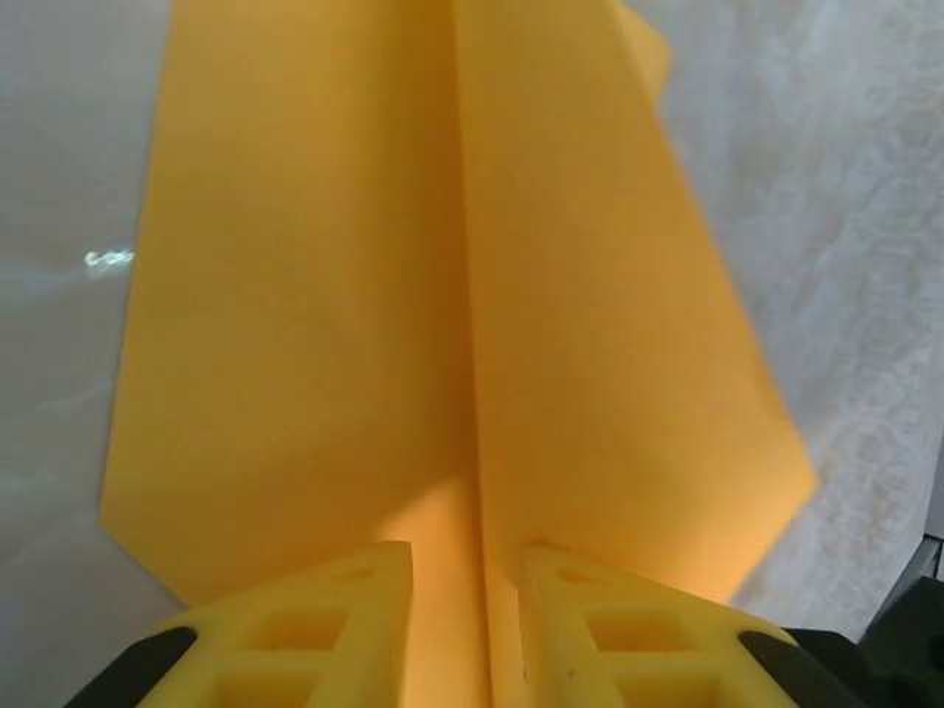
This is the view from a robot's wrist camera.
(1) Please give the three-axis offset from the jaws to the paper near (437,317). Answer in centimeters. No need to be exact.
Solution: Left 1 centimeter; up 3 centimeters; forward 2 centimeters
